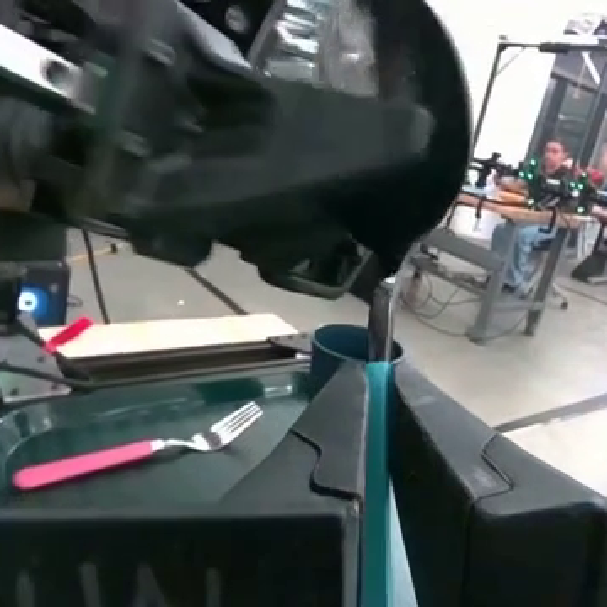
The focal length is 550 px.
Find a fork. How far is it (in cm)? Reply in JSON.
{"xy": [59, 471], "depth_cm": 40.8}
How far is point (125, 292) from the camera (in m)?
3.250
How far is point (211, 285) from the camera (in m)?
3.682
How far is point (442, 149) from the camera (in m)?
0.136
